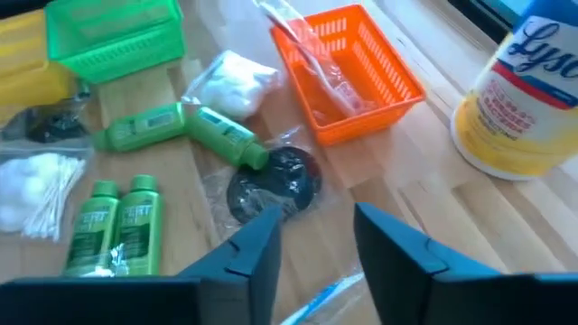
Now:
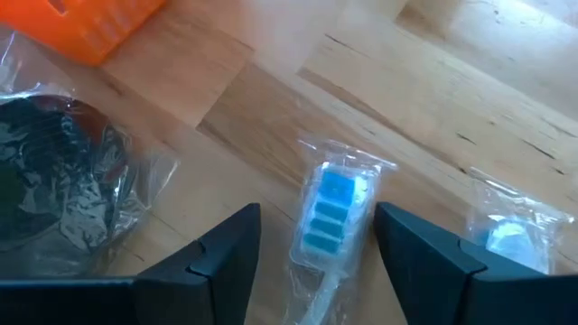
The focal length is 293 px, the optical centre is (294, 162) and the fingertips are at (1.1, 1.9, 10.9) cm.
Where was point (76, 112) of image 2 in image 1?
[310, 161]
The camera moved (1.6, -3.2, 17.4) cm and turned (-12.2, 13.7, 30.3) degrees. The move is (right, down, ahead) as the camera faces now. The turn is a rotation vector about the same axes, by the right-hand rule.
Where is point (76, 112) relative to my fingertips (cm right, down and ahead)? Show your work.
Match in image 1: (310, 161)
Lens distortion: small
Without the rotation = (310, 161) rotated by (12.2, -13.7, -30.3) degrees = (222, 110)
Disparity in x = 222 − 76 = 146 px
Pixels from centre = 222 − 294 = -72 px
Depth = (focal length × move right − pixels from centre × move ahead) ÷ disparity = (293 × 1.6 − (-72) × 17.4) ÷ 146 = (468.8 − (-1252.8)) ÷ 146 = 1721.6 ÷ 146 = 11.8 cm
Right of the camera = (x − centre x) × depth ÷ focal length = (76 − 294) × 11.8 ÷ 293 = -8.8 cm
Down from the camera = (y − centre y) × depth ÷ focal length = (112 − 162) × 11.8 ÷ 293 = -2.0 cm
From the fingertips = (right, down, depth) − fingertips = (-8.8, -2.0, 11.8) − (1.1, 1.9, 10.9) = (-9.9, -3.9, 0.9) cm
Between the fingers? no
